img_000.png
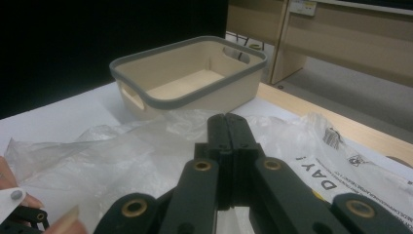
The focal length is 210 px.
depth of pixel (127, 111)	41.9 cm.
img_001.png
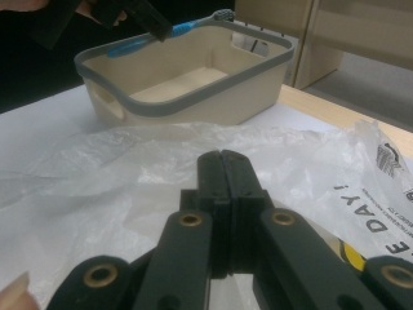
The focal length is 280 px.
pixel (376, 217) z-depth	26.7 cm.
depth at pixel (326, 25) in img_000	137.6 cm.
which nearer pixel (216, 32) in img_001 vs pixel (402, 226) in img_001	Pixel (402, 226) in img_001.
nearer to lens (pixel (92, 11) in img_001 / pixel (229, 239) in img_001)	Pixel (229, 239) in img_001.
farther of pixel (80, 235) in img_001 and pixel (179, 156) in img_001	Pixel (179, 156) in img_001.
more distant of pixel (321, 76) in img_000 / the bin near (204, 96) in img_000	Pixel (321, 76) in img_000.
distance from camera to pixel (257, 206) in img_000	7.2 cm.
